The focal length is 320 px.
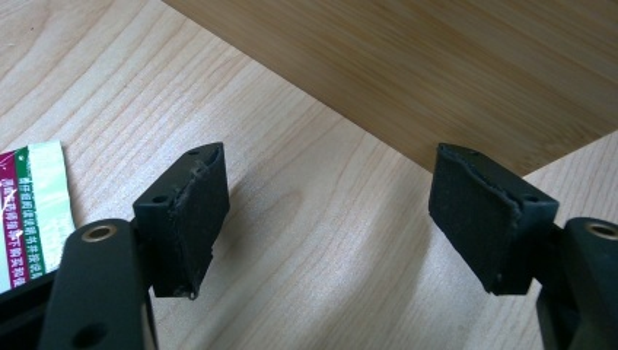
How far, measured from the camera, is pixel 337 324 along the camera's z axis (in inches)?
3.65

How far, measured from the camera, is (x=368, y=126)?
114 mm

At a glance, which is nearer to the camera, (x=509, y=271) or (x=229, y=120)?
(x=509, y=271)

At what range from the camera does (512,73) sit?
0.224 ft

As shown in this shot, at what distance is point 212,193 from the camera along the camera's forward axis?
8.1cm

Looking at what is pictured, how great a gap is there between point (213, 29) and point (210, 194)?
0.257 ft

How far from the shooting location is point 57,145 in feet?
0.339

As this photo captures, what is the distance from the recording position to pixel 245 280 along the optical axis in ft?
0.312

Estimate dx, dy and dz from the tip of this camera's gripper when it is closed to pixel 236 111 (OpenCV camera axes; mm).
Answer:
(-37, -30, 3)

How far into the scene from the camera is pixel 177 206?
0.064m

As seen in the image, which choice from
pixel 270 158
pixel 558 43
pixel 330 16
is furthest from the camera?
pixel 270 158

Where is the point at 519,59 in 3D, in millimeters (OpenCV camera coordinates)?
(44, -24, 65)

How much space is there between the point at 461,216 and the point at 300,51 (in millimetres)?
70

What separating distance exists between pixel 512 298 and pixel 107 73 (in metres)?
0.161

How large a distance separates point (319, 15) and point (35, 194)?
101 millimetres

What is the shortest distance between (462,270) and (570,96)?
0.060m

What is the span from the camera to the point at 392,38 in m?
0.080

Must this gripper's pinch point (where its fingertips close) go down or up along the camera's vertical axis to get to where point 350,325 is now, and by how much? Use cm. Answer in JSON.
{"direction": "down", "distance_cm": 3.8}

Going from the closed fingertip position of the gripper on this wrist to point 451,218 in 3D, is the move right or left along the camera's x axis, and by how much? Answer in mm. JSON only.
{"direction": "right", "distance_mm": 27}

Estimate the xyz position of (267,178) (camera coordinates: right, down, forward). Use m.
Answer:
(-0.014, 0.001, 0.108)

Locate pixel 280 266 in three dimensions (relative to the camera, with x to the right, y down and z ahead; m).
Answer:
(-0.008, 0.028, 0.097)

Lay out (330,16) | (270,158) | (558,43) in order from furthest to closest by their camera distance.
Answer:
(270,158)
(330,16)
(558,43)

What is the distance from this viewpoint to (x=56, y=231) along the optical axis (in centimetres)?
9.4

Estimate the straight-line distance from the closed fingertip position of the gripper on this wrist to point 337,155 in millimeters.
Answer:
13

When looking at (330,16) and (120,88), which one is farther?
(120,88)

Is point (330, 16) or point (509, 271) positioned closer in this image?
point (509, 271)

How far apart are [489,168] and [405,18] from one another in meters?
0.040
